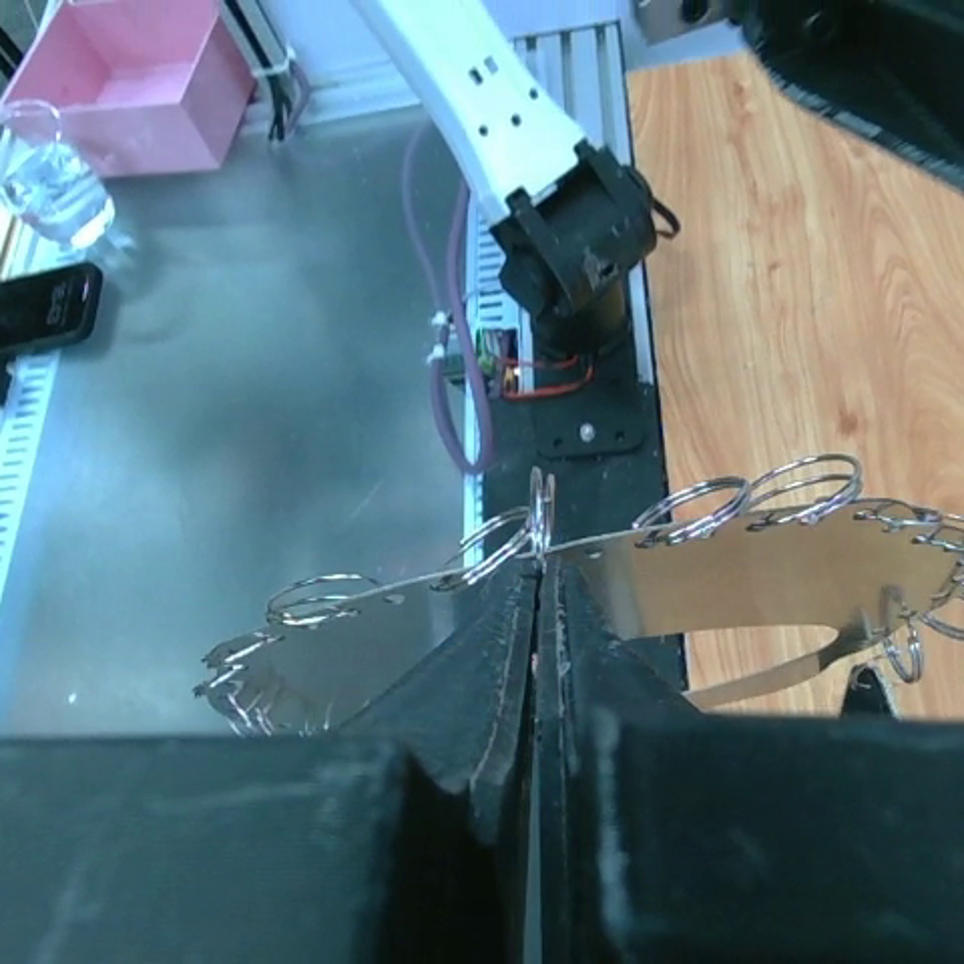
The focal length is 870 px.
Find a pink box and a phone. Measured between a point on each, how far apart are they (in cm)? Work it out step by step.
Pink box: at (135, 61), depth ≈ 80.9 cm
Phone: at (5, 320), depth ≈ 69.6 cm
Gap in the image plane ≈ 27.1 cm
Depth gap = 80.9 − 69.6 = 11.3 cm
Straight-line distance = √(gap in the image plane² + depth gap²) = √(27.1² + 11.3²) = 29.4 cm
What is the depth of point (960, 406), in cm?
53.2
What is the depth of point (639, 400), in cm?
56.8
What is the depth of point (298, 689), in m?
0.183
